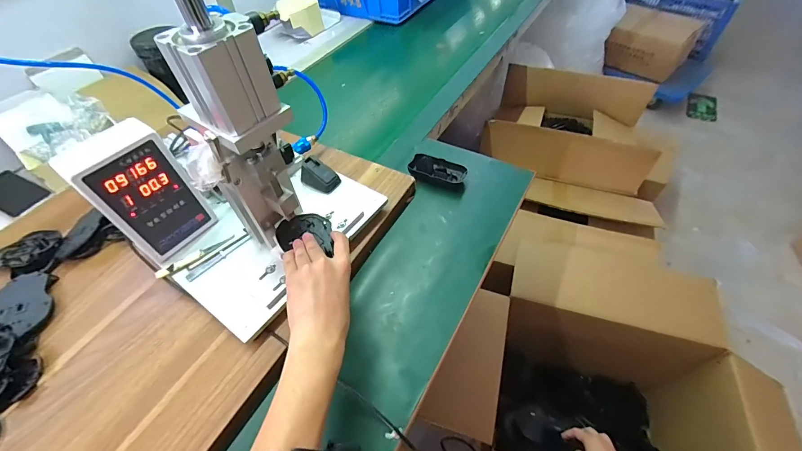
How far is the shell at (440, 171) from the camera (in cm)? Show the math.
Endpoints: (408, 164), (464, 182)
Actual span ≈ 11.4 cm
Span in the image = √((464 − 408)² + (182 − 164)²) = 59 px
Focal length ≈ 350 px
Distance from the camera = focal length × actual span / span in the image = 350 × 11.4 / 59 = 67.6 cm
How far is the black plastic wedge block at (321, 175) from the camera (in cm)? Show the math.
Endpoints: (301, 161), (340, 183)
Actual span ≈ 7.6 cm
Span in the image = √((340 − 301)² + (183 − 161)²) = 45 px
Distance from the camera = focal length × actual span / span in the image = 350 × 7.6 / 45 = 59.1 cm
